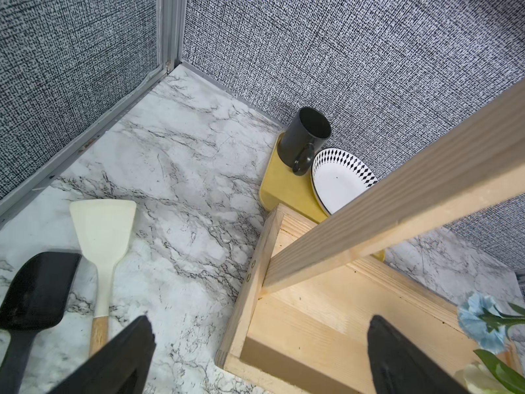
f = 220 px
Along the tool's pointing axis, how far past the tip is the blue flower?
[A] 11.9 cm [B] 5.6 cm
A
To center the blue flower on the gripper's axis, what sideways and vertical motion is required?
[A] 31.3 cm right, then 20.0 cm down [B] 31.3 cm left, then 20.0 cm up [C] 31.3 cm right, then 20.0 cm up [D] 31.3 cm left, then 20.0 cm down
A
